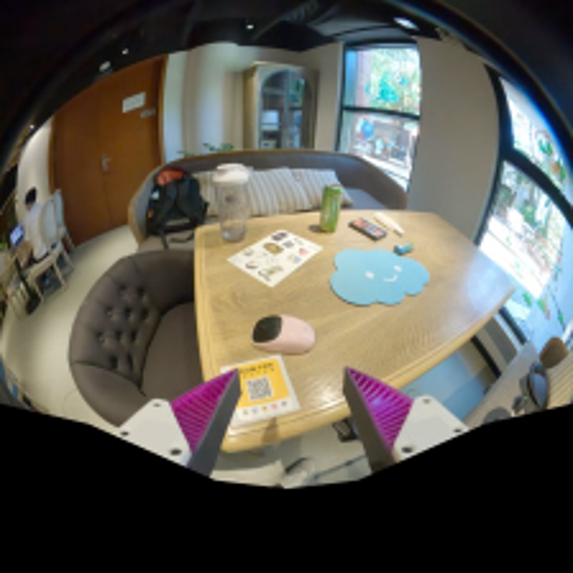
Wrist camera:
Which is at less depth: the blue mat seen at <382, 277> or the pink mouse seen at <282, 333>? the pink mouse
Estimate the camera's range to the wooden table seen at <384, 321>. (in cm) 41.8 centimetres
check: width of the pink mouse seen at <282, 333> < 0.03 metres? no
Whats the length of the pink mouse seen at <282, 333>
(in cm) 9.7 centimetres
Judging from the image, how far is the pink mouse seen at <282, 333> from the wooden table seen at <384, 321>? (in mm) 217 millimetres
